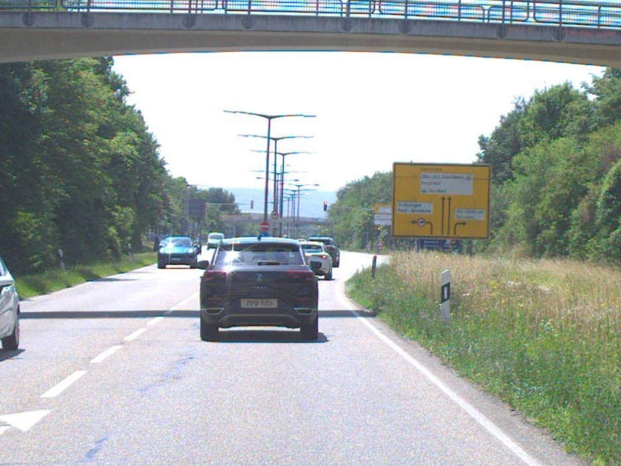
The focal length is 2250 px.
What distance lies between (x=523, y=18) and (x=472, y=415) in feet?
93.5

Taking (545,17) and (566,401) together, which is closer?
(566,401)

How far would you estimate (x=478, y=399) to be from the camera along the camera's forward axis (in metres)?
20.7

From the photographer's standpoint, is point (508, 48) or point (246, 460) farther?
point (508, 48)

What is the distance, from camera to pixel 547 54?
162ft

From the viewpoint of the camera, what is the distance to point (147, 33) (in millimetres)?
47017

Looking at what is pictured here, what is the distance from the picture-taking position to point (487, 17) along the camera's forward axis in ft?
153

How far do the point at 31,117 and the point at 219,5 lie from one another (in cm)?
2785

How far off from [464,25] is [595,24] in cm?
277

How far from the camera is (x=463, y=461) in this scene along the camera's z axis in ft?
49.5

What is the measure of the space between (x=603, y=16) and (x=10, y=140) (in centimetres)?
3093

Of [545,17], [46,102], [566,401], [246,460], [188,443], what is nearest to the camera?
[246,460]

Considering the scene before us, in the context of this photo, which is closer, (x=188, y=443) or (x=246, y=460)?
(x=246, y=460)

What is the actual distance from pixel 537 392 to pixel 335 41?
2841 centimetres

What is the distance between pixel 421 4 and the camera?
46.5 meters

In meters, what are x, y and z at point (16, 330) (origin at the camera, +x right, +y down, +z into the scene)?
(-3.72, 1.22, 28.38)

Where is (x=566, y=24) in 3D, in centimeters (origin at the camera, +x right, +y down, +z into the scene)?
(533, -431, 4699)

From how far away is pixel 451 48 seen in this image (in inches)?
1936

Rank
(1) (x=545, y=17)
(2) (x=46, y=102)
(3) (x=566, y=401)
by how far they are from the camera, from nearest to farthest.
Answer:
(3) (x=566, y=401) < (1) (x=545, y=17) < (2) (x=46, y=102)

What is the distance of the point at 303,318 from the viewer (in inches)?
1272

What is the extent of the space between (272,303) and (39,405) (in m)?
12.1

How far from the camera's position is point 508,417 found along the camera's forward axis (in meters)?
18.8

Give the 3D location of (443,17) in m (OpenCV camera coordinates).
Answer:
(2.75, -4.42, 46.64)
